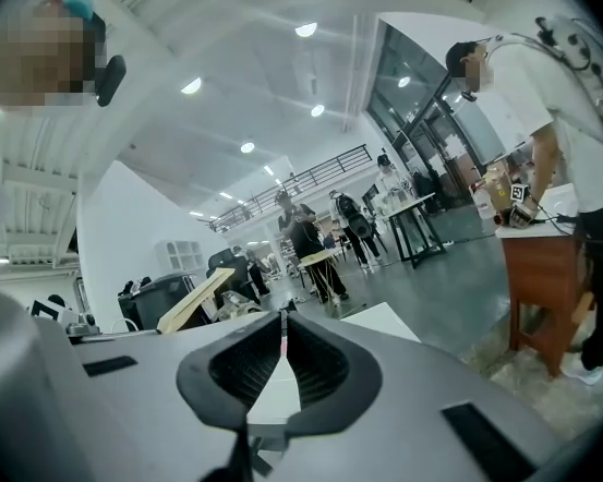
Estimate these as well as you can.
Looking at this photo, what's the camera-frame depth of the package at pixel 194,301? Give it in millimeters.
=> 231 mm
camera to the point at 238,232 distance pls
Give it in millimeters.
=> 6882 mm
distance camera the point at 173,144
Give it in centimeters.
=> 408.3 cm
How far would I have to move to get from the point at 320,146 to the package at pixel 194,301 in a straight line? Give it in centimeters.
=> 815.2 cm
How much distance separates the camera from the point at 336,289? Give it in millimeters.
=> 2170 mm
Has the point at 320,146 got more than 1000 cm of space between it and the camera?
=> no
